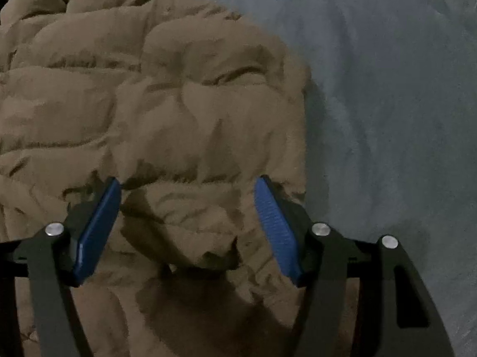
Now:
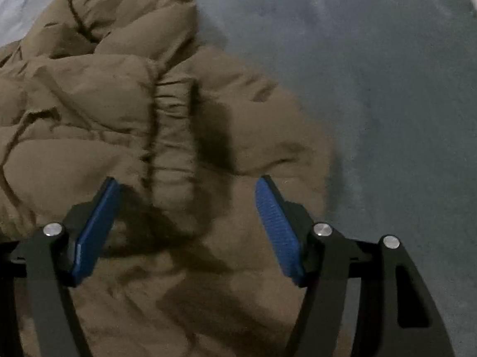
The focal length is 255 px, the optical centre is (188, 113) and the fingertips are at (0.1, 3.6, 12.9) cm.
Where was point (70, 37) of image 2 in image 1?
out of view
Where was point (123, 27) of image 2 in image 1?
out of view
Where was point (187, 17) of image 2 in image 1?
out of view
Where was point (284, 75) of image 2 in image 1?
[252, 14]
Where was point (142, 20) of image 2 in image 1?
out of view
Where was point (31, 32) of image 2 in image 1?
[9, 0]
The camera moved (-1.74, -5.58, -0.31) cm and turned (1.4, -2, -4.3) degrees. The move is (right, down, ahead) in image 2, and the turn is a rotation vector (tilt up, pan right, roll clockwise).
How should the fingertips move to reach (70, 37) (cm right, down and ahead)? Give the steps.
In image 1: out of view, so can't triangulate
Depth by eye ~ 24.6 cm
Right of the camera ~ -12.7 cm
Down from the camera ~ -8.3 cm
Offset = (right, down, depth) - fingertips = (-12.7, -8.3, 24.6) - (0.1, 3.6, 12.9) = (-12.8, -11.9, 11.7) cm
Between the fingers? no
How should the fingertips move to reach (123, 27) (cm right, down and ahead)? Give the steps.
In image 1: out of view, so can't triangulate
Depth by eye ~ 25.2 cm
Right of the camera ~ -6.9 cm
Down from the camera ~ -9.1 cm
Offset = (right, down, depth) - fingertips = (-6.9, -9.1, 25.2) - (0.1, 3.6, 12.9) = (-7.0, -12.7, 12.3) cm
Between the fingers? no
